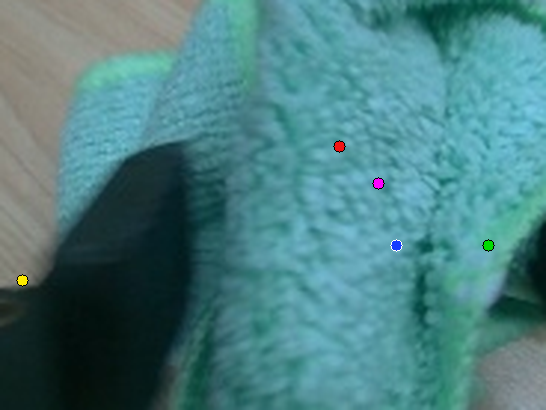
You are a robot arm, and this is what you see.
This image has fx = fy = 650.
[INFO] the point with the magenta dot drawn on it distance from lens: 8 centimetres
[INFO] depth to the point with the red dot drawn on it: 8 centimetres
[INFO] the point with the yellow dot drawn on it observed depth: 15 centimetres
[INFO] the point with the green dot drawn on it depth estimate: 8 centimetres
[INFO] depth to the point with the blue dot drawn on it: 8 centimetres
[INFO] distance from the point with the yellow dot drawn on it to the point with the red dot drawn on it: 10 centimetres
